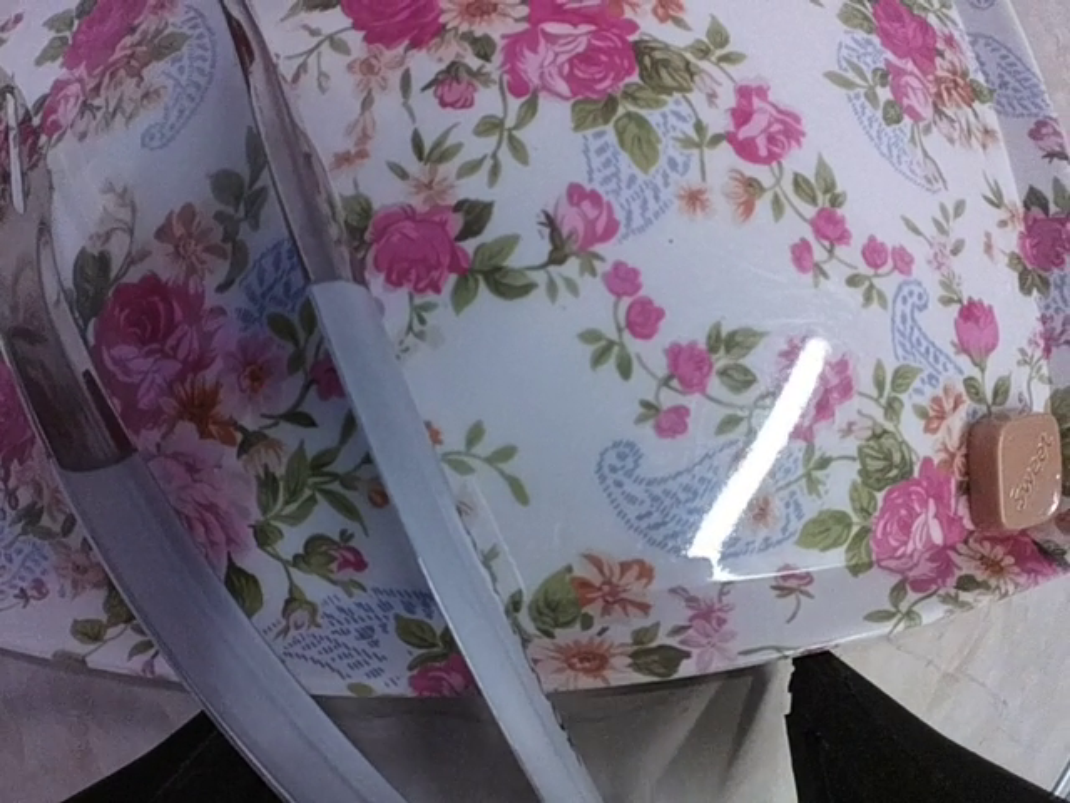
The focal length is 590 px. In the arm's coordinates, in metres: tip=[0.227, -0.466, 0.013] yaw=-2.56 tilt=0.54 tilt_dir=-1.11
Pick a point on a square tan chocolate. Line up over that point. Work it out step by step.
Square tan chocolate: pixel (1015, 455)
Spot straight below the gripper: (543, 691)
Error right in the picture ~ 0.096 m
Error up in the picture ~ 0.037 m
Picture right, in the arm's axes = (cos(yaw), sin(yaw)) = (cos(-2.56), sin(-2.56)) = (-0.836, -0.549)
Picture up, in the arm's axes = (-sin(yaw), cos(yaw)) = (0.549, -0.836)
Move = error right * picture right + error up * picture up = 0.096 * (-0.836, -0.549) + 0.037 * (0.549, -0.836) = (-0.060, -0.084) m
New position = tip + move = (0.227, -0.466) + (-0.060, -0.084) = (0.167, -0.550) m
Length of the move = sqrt((-0.060)**2 + (-0.084)**2) = 0.103 m
Lined up to begin with (within 0.02 m)? 0.103 >= 0.02, so no
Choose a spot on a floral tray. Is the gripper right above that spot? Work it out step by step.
Floral tray: pixel (711, 271)
Spot straight below the gripper: (543, 691)
Error right in the picture ~ 0.030 m
Error up in the picture ~ 0.073 m
Picture right, in the arm's axes = (cos(yaw), sin(yaw)) = (cos(-2.56), sin(-2.56)) = (-0.836, -0.549)
Picture up, in the arm's axes = (-sin(yaw), cos(yaw)) = (0.549, -0.836)
Move = error right * picture right + error up * picture up = 0.030 * (-0.836, -0.549) + 0.073 * (0.549, -0.836) = (0.015, -0.077) m
New position = tip + move = (0.227, -0.466) + (0.015, -0.077) = (0.242, -0.543) m
Length of the move = sqrt(0.015**2 + (-0.077)**2) = 0.078 m
Lined up (within 0.02 m)? 0.078 >= 0.02, so no
